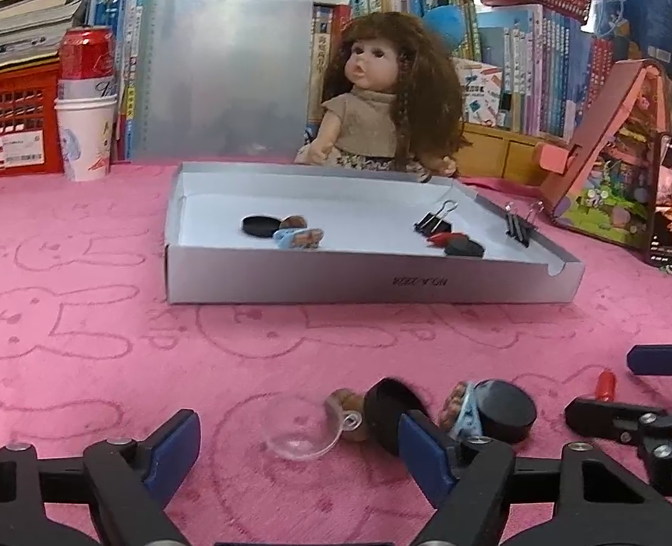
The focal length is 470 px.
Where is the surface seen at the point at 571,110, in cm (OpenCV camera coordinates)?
(43.3, -30.2, 73.5)

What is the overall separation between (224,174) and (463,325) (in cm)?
28.6

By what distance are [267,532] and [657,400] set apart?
0.246 m

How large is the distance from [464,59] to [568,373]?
0.539m

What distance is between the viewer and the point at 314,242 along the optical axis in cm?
34.7

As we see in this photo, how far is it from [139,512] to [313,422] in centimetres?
12.8

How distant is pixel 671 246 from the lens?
480 millimetres

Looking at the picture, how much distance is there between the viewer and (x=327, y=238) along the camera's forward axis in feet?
1.249

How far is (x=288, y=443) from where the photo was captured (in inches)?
6.86

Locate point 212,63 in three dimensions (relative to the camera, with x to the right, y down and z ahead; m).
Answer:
(-0.157, -0.279, 0.552)

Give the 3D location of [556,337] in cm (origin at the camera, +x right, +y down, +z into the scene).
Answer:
(15.0, 4.1, 28.6)

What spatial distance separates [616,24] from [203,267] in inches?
35.60

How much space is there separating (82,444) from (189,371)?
64mm

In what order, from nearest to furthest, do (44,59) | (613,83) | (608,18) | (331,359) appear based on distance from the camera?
(331,359)
(44,59)
(613,83)
(608,18)

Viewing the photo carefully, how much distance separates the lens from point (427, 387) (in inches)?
8.66

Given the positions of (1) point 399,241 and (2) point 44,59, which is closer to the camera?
(1) point 399,241

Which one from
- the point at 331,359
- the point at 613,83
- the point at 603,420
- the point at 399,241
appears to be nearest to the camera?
the point at 603,420

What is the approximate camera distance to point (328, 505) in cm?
15.0

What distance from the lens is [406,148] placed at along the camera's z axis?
546mm

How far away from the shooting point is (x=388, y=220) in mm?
440

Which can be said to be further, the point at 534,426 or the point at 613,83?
the point at 613,83

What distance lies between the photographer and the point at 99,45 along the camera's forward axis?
0.420 metres
